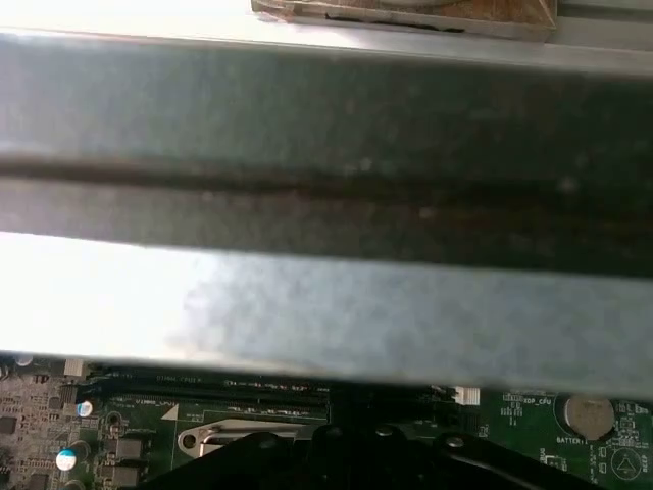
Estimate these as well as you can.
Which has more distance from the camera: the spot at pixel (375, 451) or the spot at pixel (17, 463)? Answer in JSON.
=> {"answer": "spot at pixel (17, 463)"}
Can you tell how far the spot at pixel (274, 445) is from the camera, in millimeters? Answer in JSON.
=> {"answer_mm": 102}
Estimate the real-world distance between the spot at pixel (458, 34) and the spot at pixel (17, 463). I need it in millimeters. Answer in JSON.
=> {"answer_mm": 285}
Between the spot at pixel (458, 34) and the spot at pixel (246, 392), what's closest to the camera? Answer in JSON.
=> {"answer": "spot at pixel (246, 392)"}
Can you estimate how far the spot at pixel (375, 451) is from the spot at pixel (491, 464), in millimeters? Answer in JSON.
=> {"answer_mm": 27}
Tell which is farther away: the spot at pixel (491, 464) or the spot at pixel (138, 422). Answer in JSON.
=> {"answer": "spot at pixel (138, 422)"}
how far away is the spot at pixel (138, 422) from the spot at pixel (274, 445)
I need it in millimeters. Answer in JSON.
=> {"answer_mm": 90}
